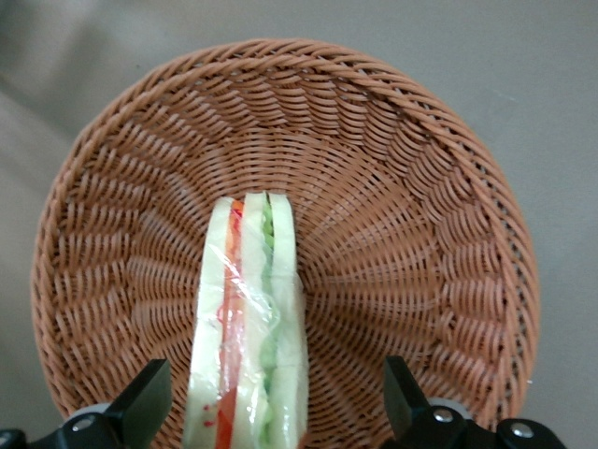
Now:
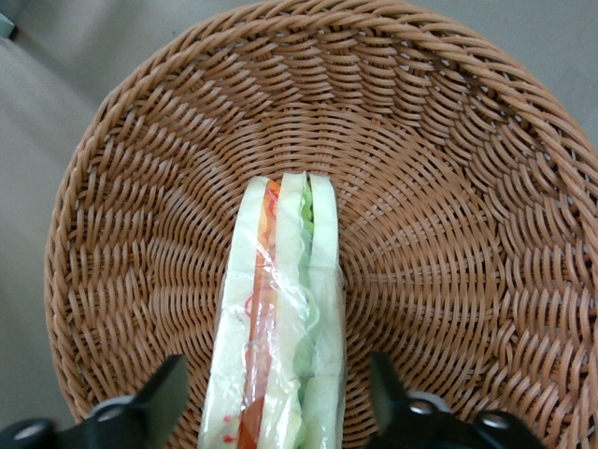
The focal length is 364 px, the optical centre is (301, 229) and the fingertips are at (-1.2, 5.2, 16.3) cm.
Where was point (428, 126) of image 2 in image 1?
[369, 145]
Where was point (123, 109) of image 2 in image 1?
[96, 145]
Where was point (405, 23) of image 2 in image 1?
[340, 63]
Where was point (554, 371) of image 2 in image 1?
[481, 347]
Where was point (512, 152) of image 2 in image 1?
[437, 167]
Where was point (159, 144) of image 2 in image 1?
[131, 172]
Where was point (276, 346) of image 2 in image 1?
[244, 346]
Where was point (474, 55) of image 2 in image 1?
[399, 89]
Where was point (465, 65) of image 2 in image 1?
[391, 97]
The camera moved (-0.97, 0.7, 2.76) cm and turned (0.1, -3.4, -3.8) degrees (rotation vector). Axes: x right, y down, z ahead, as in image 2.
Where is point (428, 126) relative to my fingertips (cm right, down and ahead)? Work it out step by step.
In image 1: (369, 145)
Lens distortion: small
Corrected for the turn = (369, 145) rotated by (-0.1, 3.4, 3.8) degrees = (397, 150)
Disparity in x = 397 - 428 = -31 px
Pixels from centre = 397 - 301 = 96 px
Depth = (focal length · move right - pixels from centre · move ahead) / disparity = (364 · (-0.97) - 96 · 2.76) / (-31) = (-353.08 - 264.96) / (-31) = -618.04 / (-31) = 19.9 cm
Right of the camera = (x - centre x) · depth / focal length = (428 - 301) · 19.9 / 364 = 6.9 cm
Down from the camera = (y - centre y) · depth / focal length = (126 - 229) · 19.9 / 364 = -5.6 cm
From the fingertips = (right, down, depth) - fingertips = (6.9, -5.6, 19.9) - (-1.2, 5.2, 16.3) = (8.1, -10.8, 3.6) cm
Between the fingers? no
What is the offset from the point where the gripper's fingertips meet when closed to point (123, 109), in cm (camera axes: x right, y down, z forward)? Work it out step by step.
In image 1: (96, 145)
Lens distortion: small
Corrected for the turn = (96, 145) rotated by (-0.1, 3.4, 3.8) degrees = (129, 136)
Disparity in y = 136 - 109 = 27 px
Pixels from centre = 136 - 229 = -93 px
Depth = (focal length · move down - pixels from centre · move ahead) / disparity = (364 · 0.7 - (-93) · 2.76) / 27 = (254.8 - (-256.68)) / 27 = 511.48 / 27 = 18.9 cm
Right of the camera = (x - centre x) · depth / focal length = (123 - 301) · 18.9 / 364 = -9.2 cm
Down from the camera = (y - centre y) · depth / focal length = (109 - 229) · 18.9 / 364 = -6.2 cm
From the fingertips = (right, down, depth) - fingertips = (-9.2, -6.2, 18.9) - (-1.2, 5.2, 16.3) = (-8.0, -11.4, 2.6) cm
Between the fingers? no
